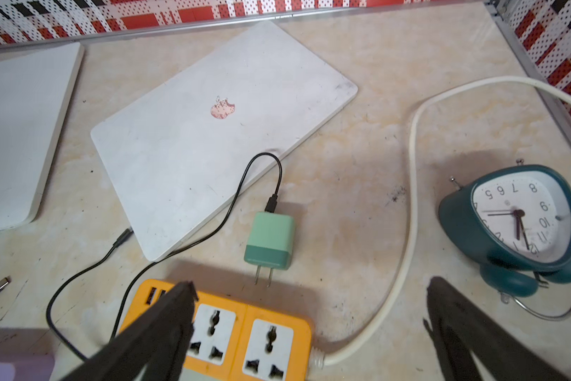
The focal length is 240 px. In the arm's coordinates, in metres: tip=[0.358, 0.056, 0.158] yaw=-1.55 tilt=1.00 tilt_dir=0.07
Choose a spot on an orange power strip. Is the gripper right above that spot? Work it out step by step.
Orange power strip: at (245, 331)
Going straight down, the gripper lands at: (320, 309)
Offset right in the picture ≈ -0.060 m
Offset up in the picture ≈ -0.016 m
Picture right, in the arm's axes = (cos(yaw), sin(yaw)) = (cos(-1.55), sin(-1.55)) = (0.021, -1.000)
Picture up, in the arm's axes = (-sin(yaw), cos(yaw)) = (1.000, 0.021)
Move = offset right × picture right + offset up × picture up = -0.060 × (0.021, -1.000) + (-0.016) × (1.000, 0.021) = (-0.017, 0.060) m
Goal = tip + move = (0.358, 0.056) + (-0.017, 0.060) = (0.341, 0.116) m
Distance to move = √((-0.017)² + 0.060²) = 0.062 m
Lined up (within 0.02 m)? 0.062 ≥ 0.02, so no
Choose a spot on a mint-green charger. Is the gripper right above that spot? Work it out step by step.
Mint-green charger: at (270, 241)
Going straight down, the gripper lands at: (320, 309)
Offset right in the picture ≈ -0.046 m
Offset up in the picture ≈ 0.052 m
Picture right, in the arm's axes = (cos(yaw), sin(yaw)) = (cos(-1.55), sin(-1.55)) = (0.021, -1.000)
Picture up, in the arm's axes = (-sin(yaw), cos(yaw)) = (1.000, 0.021)
Move = offset right × picture right + offset up × picture up = -0.046 × (0.021, -1.000) + 0.052 × (1.000, 0.021) = (0.051, 0.047) m
Goal = tip + move = (0.358, 0.056) + (0.051, 0.047) = (0.409, 0.103) m
Distance to move = √(0.051² + 0.047²) = 0.069 m
Lined up (within 0.02 m)? 0.069 ≥ 0.02, so no
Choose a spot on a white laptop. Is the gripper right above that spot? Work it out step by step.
White laptop: at (185, 147)
Going straight down, the gripper lands at: (320, 309)
Offset right in the picture ≈ -0.164 m
Offset up in the picture ≈ 0.162 m
Picture right, in the arm's axes = (cos(yaw), sin(yaw)) = (cos(-1.55), sin(-1.55)) = (0.021, -1.000)
Picture up, in the arm's axes = (-sin(yaw), cos(yaw)) = (1.000, 0.021)
Move = offset right × picture right + offset up × picture up = -0.164 × (0.021, -1.000) + 0.162 × (1.000, 0.021) = (0.159, 0.167) m
Goal = tip + move = (0.358, 0.056) + (0.159, 0.167) = (0.517, 0.223) m
Distance to move = √(0.159² + 0.167²) = 0.231 m
Lined up (within 0.02 m)? 0.231 ≥ 0.02, so no
